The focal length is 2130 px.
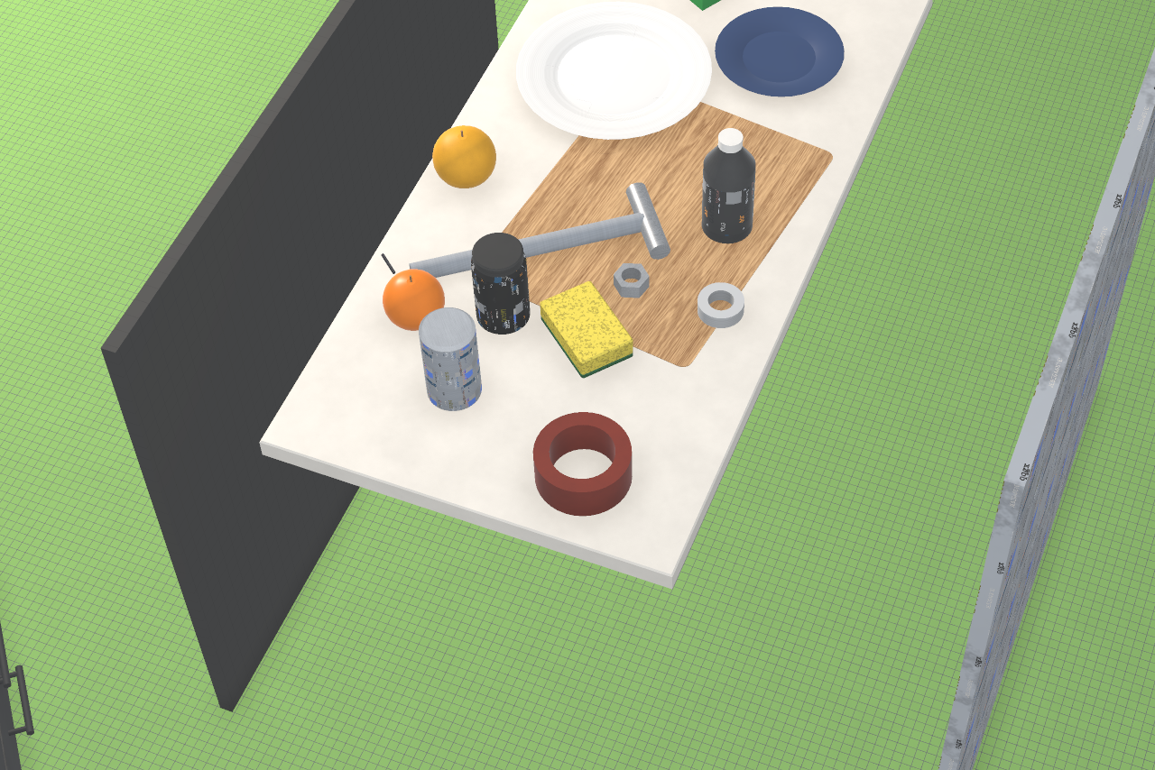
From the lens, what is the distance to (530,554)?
3.30 m

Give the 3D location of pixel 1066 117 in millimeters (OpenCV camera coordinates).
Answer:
(881, -482, 3839)

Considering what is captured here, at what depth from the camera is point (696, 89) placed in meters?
2.83

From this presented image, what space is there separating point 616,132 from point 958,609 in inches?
37.62

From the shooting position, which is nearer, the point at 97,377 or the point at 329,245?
the point at 329,245

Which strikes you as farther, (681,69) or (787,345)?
(787,345)

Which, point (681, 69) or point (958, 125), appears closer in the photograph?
point (681, 69)

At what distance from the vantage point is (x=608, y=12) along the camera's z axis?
2929 mm

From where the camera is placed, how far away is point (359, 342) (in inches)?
102.53

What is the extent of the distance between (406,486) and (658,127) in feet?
2.08

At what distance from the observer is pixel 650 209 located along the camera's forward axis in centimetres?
268.7

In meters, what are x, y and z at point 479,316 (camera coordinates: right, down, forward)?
(-0.119, -0.084, 2.592)

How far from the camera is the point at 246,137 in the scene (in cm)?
267.4

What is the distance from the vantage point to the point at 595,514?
2.44 m

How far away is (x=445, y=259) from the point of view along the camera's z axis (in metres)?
2.65

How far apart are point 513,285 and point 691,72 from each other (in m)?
0.50

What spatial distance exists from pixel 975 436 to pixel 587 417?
1.14 metres
